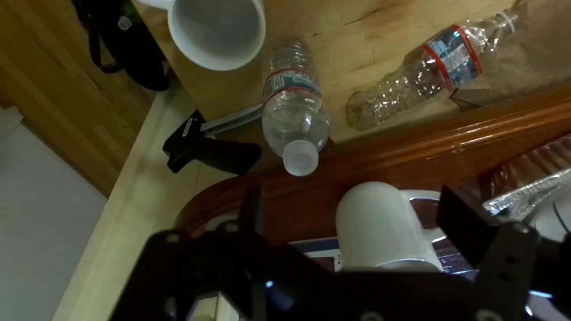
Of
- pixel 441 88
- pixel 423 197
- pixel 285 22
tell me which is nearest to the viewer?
pixel 423 197

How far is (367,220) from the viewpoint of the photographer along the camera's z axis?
29.6 centimetres

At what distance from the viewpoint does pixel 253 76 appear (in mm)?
419

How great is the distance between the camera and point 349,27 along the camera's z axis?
0.385m

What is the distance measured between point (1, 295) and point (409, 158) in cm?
156.0

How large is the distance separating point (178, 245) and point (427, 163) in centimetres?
28.4

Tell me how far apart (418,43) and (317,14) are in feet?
0.434

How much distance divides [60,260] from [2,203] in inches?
13.68

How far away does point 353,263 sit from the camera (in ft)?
0.911

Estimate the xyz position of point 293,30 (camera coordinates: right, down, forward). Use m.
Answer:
(0.007, -0.154, 0.383)

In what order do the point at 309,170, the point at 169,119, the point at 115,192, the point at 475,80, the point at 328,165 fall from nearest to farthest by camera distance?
the point at 309,170 → the point at 328,165 → the point at 475,80 → the point at 115,192 → the point at 169,119

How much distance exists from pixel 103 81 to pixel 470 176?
142.5cm

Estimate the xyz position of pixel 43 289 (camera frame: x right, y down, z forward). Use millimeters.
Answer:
(-1018, 532, 1365)

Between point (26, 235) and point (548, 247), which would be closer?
point (548, 247)

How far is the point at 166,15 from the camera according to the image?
360mm

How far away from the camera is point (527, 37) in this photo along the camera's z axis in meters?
0.404

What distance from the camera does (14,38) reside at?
121.1cm

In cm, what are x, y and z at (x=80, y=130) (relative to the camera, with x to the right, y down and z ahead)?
(-95.0, -14.3, 149.8)

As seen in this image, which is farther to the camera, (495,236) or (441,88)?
(441,88)

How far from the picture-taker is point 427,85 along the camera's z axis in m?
0.387

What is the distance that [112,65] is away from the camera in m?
0.958

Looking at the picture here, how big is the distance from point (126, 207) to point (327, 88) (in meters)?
0.489

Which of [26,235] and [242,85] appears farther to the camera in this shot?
[26,235]
